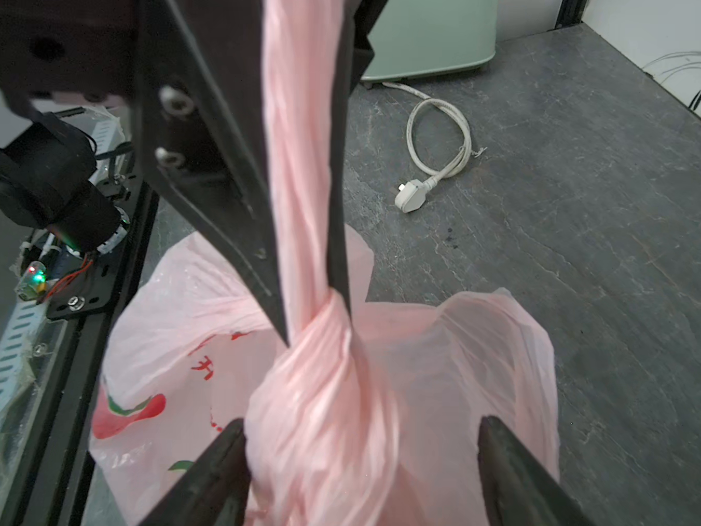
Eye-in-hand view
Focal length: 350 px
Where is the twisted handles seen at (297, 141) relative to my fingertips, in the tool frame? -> left: 1.4 cm; up: 7.2 cm; forward: 0.6 cm
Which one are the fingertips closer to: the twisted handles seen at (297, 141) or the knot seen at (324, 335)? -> the knot
